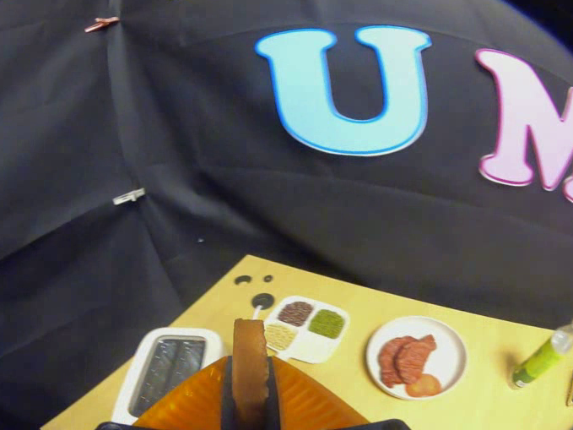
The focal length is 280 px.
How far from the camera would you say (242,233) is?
832 mm

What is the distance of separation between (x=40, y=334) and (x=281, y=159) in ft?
2.905

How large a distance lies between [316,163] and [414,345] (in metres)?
0.464

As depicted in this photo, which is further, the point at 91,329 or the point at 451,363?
the point at 91,329

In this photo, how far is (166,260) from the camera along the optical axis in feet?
3.121

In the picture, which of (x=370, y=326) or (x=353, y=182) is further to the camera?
(x=353, y=182)

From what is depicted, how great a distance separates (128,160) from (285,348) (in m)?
0.812

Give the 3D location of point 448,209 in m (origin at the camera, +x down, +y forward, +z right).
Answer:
(-0.023, 0.493, 0.328)

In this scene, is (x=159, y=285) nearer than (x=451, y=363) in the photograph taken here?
No

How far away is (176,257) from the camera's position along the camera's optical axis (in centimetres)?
96.0

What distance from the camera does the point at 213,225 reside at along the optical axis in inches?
34.27

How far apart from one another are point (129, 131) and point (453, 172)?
2.988 ft

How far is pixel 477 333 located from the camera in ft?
1.446

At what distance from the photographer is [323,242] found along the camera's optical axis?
690mm

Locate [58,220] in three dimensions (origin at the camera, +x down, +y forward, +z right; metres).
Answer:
(-0.008, 0.593, -0.639)

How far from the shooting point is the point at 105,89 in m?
0.697

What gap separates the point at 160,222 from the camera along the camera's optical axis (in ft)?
2.971

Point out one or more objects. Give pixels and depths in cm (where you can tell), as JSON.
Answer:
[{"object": "bread slice", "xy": [251, 358]}, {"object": "toaster", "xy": [166, 368], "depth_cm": 27.1}]
